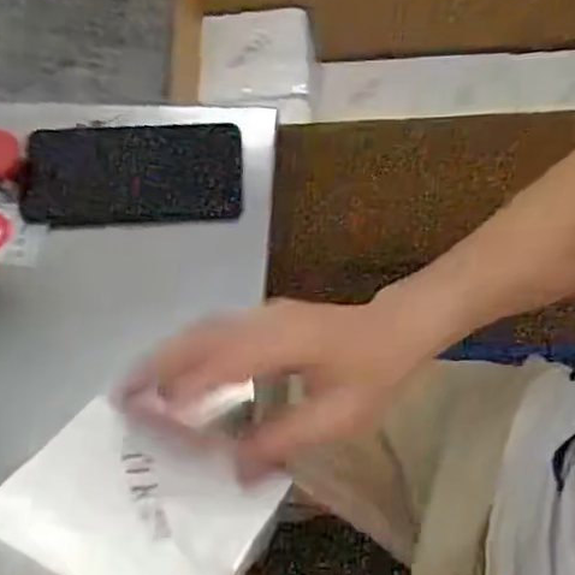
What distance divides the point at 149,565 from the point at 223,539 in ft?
0.121

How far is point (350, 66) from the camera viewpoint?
90.9 cm

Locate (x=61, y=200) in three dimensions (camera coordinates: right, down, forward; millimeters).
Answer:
(-178, -69, 579)

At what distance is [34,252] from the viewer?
1.733 feet

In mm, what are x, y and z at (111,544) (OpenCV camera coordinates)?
(-82, 120, 334)

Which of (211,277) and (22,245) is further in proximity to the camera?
(211,277)

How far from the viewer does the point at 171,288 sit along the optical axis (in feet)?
2.392

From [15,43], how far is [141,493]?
0.494 meters

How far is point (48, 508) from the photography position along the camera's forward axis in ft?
1.125

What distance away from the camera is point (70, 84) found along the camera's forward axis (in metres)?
0.727

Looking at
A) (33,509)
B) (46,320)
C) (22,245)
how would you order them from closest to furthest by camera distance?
(33,509) < (22,245) < (46,320)

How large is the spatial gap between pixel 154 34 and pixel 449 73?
1.321 ft

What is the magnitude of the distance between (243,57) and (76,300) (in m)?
0.310

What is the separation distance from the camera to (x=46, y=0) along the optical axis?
0.646 meters

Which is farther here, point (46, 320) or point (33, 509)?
point (46, 320)

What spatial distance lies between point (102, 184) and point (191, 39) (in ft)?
0.721

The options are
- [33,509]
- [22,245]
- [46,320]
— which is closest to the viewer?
[33,509]

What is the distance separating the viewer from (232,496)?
0.358 metres

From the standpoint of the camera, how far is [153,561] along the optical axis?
1.080ft

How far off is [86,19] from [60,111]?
5.30 inches

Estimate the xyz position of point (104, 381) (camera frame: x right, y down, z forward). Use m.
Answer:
(-0.192, 0.099, 0.756)

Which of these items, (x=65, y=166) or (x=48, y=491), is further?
(x=65, y=166)

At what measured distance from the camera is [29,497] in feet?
1.131
